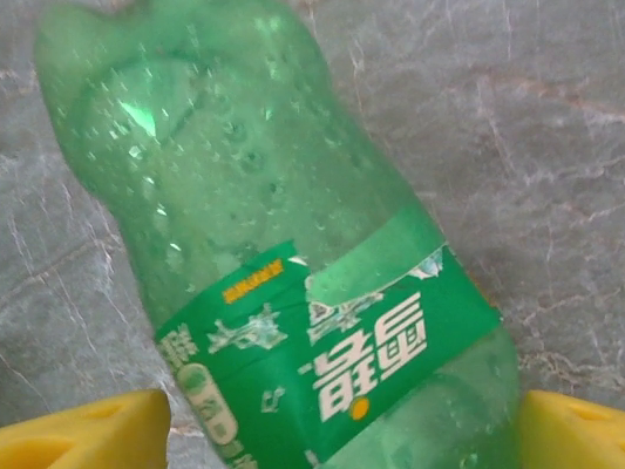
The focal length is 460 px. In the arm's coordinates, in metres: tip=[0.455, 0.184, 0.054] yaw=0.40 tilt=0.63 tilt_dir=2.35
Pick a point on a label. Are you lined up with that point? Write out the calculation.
Label: pixel (285, 373)
Where the gripper would land, going straight down: (345, 412)
Error right in the image ≈ -0.002 m
Error up in the image ≈ 0.012 m
Image right, in the arm's axes = (cos(yaw), sin(yaw)) = (cos(0.40), sin(0.40)) = (0.921, 0.389)
Image up, in the arm's axes = (-sin(yaw), cos(yaw)) = (-0.389, 0.921)
Move = error right × image right + error up × image up = -0.002 × (0.921, 0.389) + 0.012 × (-0.389, 0.921) = (-0.007, 0.010) m
Goal = tip + move = (0.455, 0.184) + (-0.007, 0.010) = (0.448, 0.194) m
Distance to move = √((-0.007)² + 0.010²) = 0.012 m
Lined up (within 0.02 m)? 0.012 < 0.02, so yes
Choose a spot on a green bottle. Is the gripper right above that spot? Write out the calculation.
Green bottle: pixel (342, 364)
Where the gripper would land, going straight down: (345, 412)
Error right in the image ≈ 0.006 m
Error up in the image ≈ 0.014 m
Image right, in the arm's axes = (cos(yaw), sin(yaw)) = (cos(0.40), sin(0.40)) = (0.921, 0.389)
Image up, in the arm's axes = (-sin(yaw), cos(yaw)) = (-0.389, 0.921)
Move = error right × image right + error up × image up = 0.006 × (0.921, 0.389) + 0.014 × (-0.389, 0.921) = (0.000, 0.015) m
Goal = tip + move = (0.455, 0.184) + (0.000, 0.015) = (0.455, 0.199) m
Distance to move = √(0.000² + 0.015²) = 0.015 m
Lined up (within 0.02 m)? 0.015 < 0.02, so yes
